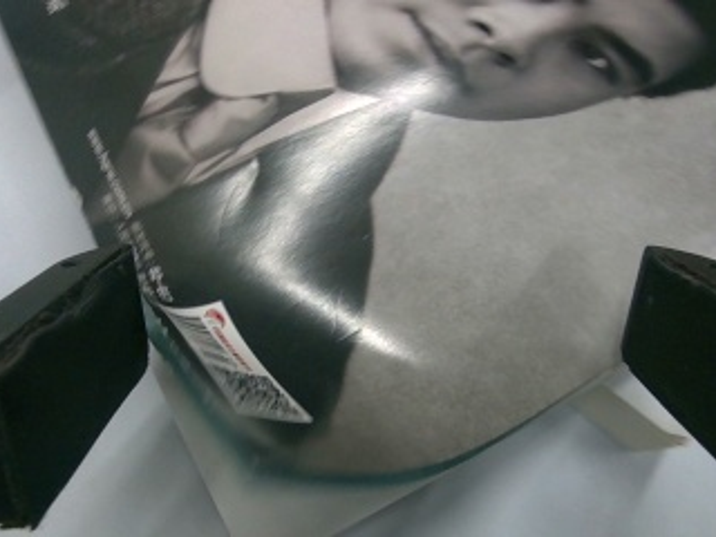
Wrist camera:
camera to point (97,493) distance pls
(Unit: inches) A rough figure will do.

4

camera to point (562,430) distance pls
(Unit: inches) A rough figure will do.

5

camera to point (672,453) distance pls
(Unit: inches) A rough figure will do.

5

